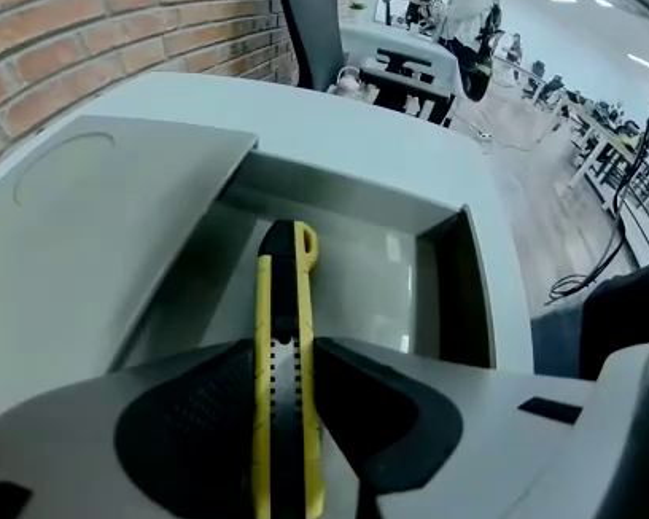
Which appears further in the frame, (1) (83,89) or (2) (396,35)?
(2) (396,35)

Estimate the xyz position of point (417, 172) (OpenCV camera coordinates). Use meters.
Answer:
(0.095, -0.084, 0.228)

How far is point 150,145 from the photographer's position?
0.361ft

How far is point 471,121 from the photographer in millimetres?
2229

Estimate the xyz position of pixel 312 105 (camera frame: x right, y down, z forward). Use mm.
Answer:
(-10, -200, 276)

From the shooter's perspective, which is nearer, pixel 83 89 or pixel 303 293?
pixel 303 293

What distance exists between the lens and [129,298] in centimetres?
6.8

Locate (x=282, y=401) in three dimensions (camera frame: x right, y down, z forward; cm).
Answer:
(-1.6, 6.1, 9.6)

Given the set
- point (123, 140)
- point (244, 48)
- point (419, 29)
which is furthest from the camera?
point (419, 29)

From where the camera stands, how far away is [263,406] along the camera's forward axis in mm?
92

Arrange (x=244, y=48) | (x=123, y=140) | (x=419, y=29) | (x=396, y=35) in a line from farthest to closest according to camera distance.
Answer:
(x=419, y=29) > (x=396, y=35) > (x=244, y=48) > (x=123, y=140)

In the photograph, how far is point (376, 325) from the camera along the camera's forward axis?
13.7cm

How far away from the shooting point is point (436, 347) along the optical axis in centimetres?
13.9

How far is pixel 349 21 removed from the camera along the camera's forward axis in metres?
1.04

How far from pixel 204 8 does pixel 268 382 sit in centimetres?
70.8

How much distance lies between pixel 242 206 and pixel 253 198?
11 mm

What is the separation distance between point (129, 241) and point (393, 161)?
0.23 metres

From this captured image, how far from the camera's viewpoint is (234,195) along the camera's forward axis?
0.541 feet

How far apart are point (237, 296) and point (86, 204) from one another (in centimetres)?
9.5

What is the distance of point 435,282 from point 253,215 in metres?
0.13

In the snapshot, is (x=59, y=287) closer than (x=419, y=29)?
Yes

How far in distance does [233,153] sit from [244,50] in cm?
73.8

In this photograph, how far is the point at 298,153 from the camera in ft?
0.70
